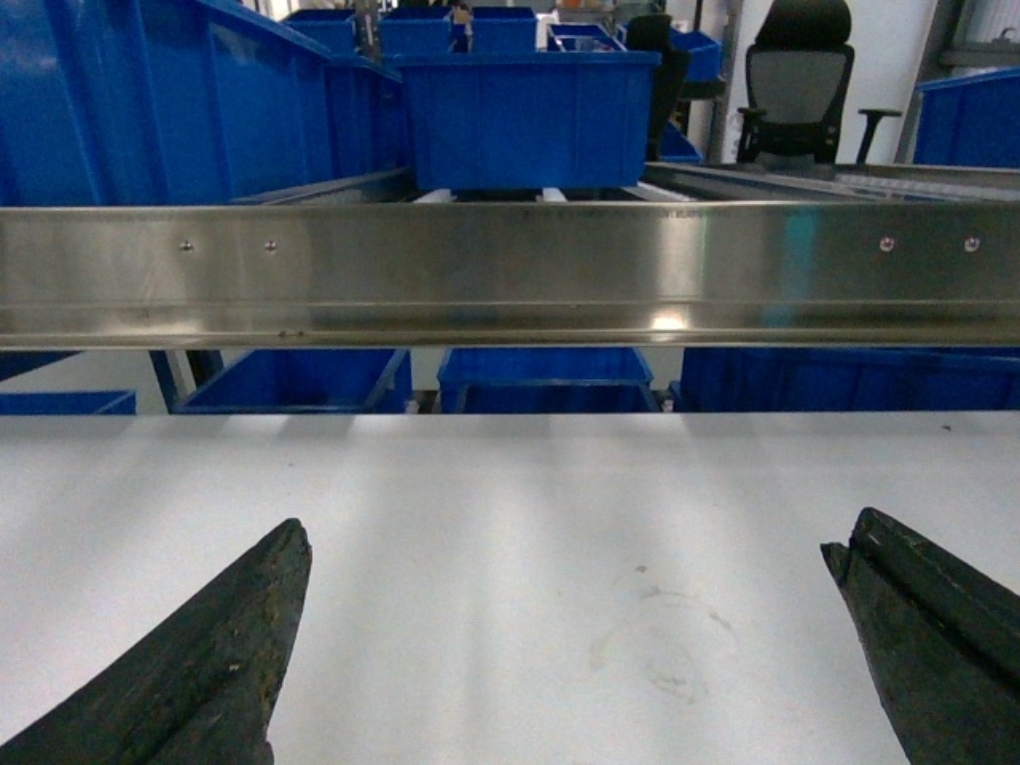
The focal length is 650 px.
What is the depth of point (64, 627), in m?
0.346
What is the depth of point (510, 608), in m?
0.357
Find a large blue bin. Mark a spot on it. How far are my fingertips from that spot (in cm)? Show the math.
Where the fingertips would meet: at (584, 543), depth ~ 10.0 cm
Large blue bin: at (486, 126), depth ~ 87.4 cm
Ahead = object depth - fingertip depth = 87.4 - 10.0 = 77.4 cm
Right of the fingertips ~ -6.6 cm
Down from the fingertips ~ -39.2 cm
Distance = sqrt(ahead**2 + right**2 + down**2) = sqrt(77.4**2 + (-6.6)**2 + (-39.2)**2) = 87.0 cm
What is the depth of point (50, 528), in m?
0.415
